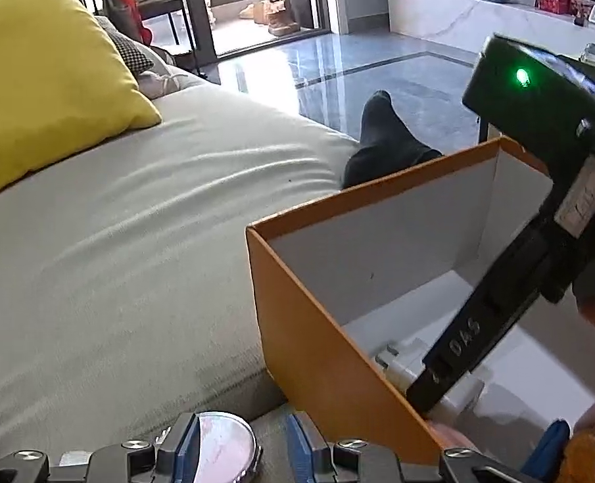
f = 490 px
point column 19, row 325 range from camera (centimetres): 36.7
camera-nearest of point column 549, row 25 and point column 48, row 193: point column 48, row 193
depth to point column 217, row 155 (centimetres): 56.6
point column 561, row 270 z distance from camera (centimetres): 16.8
